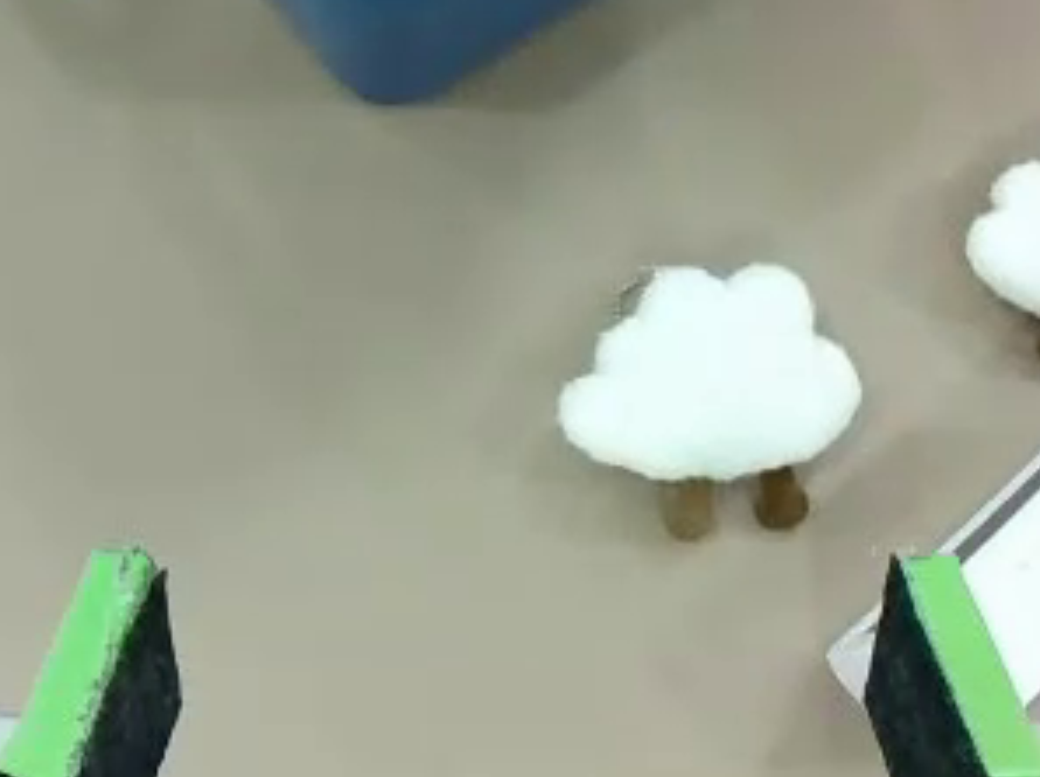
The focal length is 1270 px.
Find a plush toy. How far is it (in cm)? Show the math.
Pixel: (712, 386)
Edge pixels: (653, 478), (812, 300)
Size in pixels = sqrt((812 - 653)^2 + (478 - 300)^2) = 239 px
Physical size ≈ 8.4 cm
Distance = focal length * physical size / size in pixels = 1270 * 8.4 / 239 = 44.6 cm
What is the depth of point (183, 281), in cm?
46.8
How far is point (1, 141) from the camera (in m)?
0.487
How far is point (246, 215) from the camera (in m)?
0.477
